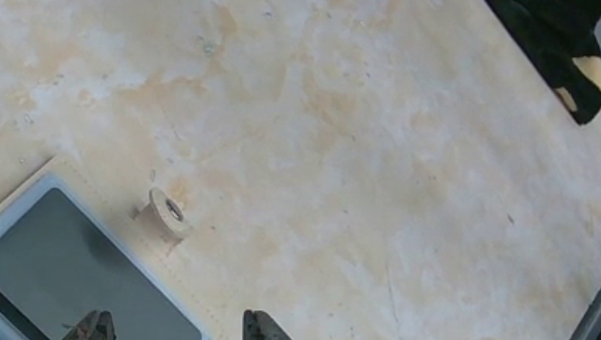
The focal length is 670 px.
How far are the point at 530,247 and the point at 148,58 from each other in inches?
11.75

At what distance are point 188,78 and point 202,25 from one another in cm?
3.7

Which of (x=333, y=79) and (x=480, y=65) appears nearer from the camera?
(x=333, y=79)

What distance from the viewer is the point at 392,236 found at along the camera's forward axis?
38.8 centimetres

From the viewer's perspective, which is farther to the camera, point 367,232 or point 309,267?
point 367,232

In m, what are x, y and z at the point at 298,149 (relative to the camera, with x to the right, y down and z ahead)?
(-0.002, -0.010, 0.364)

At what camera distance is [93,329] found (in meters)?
0.125

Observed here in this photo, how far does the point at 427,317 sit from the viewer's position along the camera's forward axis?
0.380 m

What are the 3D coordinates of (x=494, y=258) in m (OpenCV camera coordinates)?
(0.120, 0.057, 0.448)

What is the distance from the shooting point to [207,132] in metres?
0.324

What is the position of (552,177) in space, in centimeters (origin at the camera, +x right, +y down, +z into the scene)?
(18.4, 0.8, 54.4)

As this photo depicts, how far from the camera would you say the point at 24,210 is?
235 mm

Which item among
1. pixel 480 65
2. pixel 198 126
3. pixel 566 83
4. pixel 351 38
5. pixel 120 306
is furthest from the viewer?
pixel 566 83

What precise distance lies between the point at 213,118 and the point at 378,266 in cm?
12.0

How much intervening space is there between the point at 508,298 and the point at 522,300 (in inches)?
0.59

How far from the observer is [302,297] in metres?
0.322

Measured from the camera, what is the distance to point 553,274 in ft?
1.601

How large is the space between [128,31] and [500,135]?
0.991 feet

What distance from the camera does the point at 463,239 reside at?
17.00 inches

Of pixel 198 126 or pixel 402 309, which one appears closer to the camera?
pixel 198 126

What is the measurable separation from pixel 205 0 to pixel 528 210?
0.906ft

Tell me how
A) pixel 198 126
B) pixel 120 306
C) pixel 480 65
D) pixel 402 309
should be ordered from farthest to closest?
pixel 480 65 → pixel 402 309 → pixel 198 126 → pixel 120 306

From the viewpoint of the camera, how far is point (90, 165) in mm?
272
